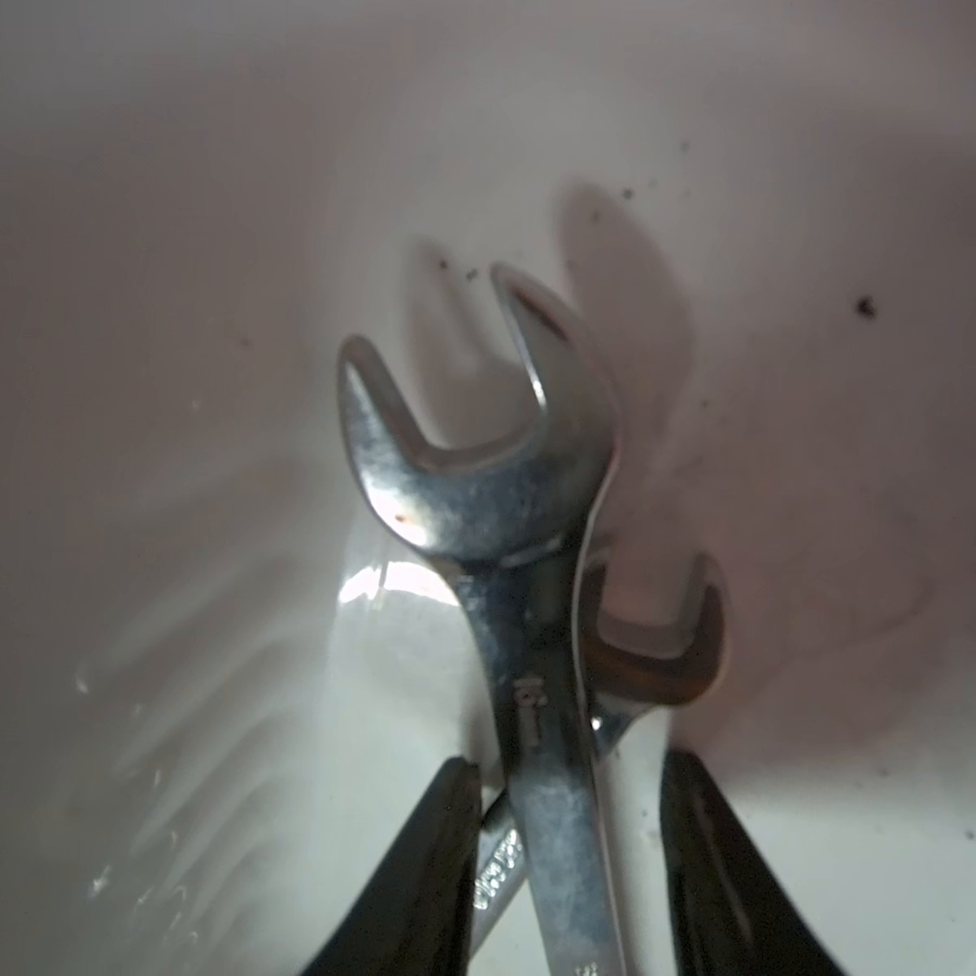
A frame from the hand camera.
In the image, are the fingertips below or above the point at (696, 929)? above
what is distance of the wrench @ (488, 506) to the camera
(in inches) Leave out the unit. 2.8
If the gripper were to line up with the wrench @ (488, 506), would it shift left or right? left
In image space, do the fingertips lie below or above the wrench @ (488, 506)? below
